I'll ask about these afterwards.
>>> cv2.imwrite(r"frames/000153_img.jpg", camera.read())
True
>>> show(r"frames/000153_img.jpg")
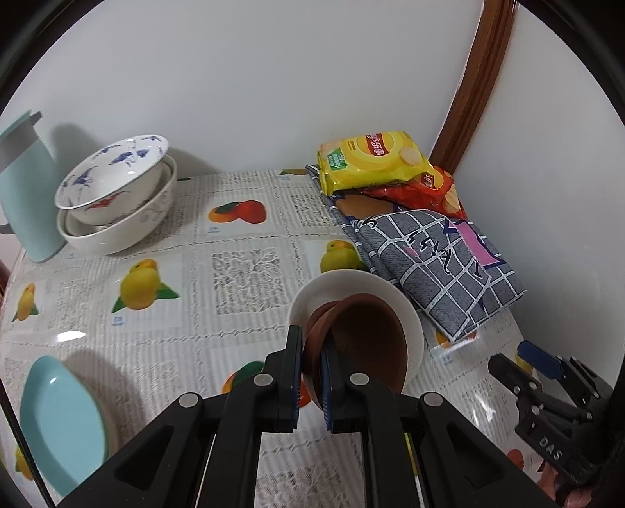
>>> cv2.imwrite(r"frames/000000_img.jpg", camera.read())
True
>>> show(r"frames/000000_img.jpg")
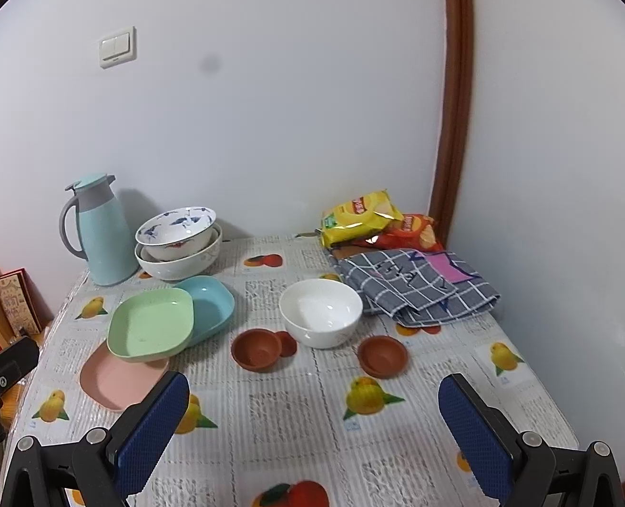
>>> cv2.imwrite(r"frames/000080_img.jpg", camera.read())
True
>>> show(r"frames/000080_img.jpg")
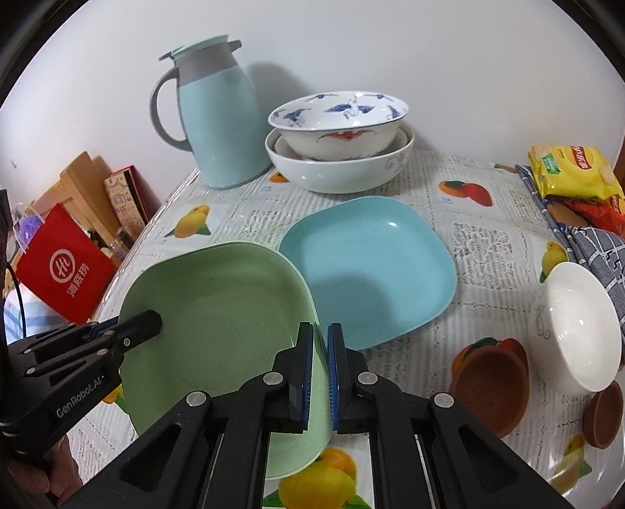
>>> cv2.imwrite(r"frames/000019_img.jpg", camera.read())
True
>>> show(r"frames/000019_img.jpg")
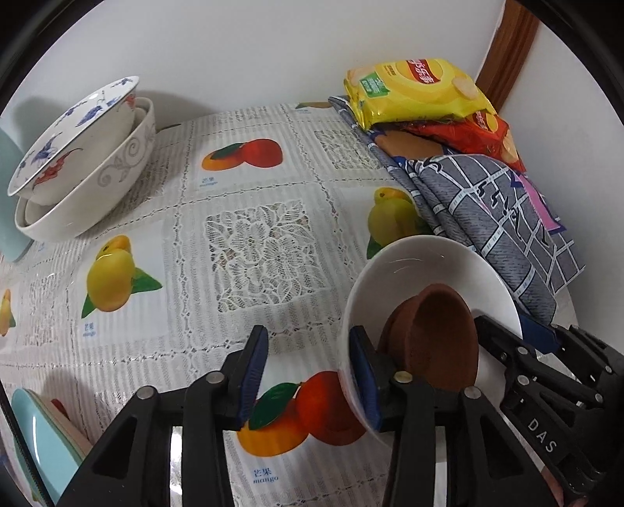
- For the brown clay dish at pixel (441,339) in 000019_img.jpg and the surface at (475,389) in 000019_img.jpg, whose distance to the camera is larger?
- The brown clay dish at pixel (441,339) in 000019_img.jpg.
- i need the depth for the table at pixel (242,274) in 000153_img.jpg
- Roughly 264 millimetres.
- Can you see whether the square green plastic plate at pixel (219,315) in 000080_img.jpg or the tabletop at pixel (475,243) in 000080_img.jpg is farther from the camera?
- The tabletop.
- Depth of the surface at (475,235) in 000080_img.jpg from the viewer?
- Roughly 232 millimetres.
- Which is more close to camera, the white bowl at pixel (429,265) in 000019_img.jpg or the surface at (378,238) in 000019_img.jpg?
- The white bowl at pixel (429,265) in 000019_img.jpg.
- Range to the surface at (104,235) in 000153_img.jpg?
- Roughly 189 millimetres.
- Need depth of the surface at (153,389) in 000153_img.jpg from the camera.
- Roughly 170 millimetres.
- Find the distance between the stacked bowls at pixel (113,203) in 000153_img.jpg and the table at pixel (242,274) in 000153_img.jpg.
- Roughly 175 millimetres.
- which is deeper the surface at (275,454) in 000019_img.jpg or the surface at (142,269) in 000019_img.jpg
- The surface at (142,269) in 000019_img.jpg.
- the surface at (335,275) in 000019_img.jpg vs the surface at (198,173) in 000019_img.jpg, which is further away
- The surface at (198,173) in 000019_img.jpg.
